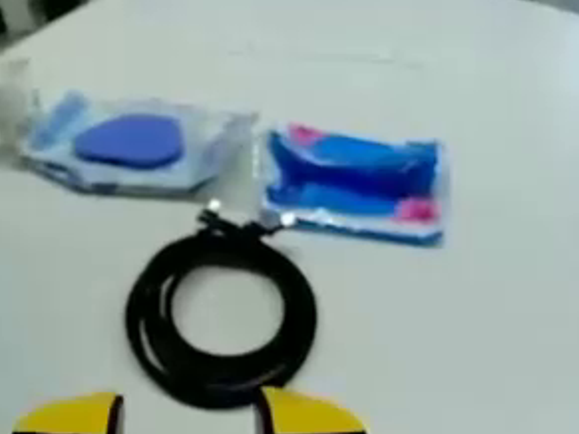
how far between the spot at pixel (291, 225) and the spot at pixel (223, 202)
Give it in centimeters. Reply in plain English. The distance of the spot at pixel (291, 225) from the spot at pixel (223, 202) is about 5.5 cm.
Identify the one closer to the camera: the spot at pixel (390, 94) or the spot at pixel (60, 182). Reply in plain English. Between the spot at pixel (390, 94) and the spot at pixel (60, 182), the one that comes first in depth is the spot at pixel (60, 182).
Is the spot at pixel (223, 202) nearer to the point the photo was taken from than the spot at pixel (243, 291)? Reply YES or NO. NO.
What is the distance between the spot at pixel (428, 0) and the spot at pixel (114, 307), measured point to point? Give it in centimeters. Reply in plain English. In the real scene, the spot at pixel (428, 0) and the spot at pixel (114, 307) are separated by 81.9 cm, point to point.
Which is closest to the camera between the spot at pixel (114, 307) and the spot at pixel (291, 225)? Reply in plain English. Measured from the camera, the closer of the spot at pixel (114, 307) and the spot at pixel (291, 225) is the spot at pixel (114, 307).
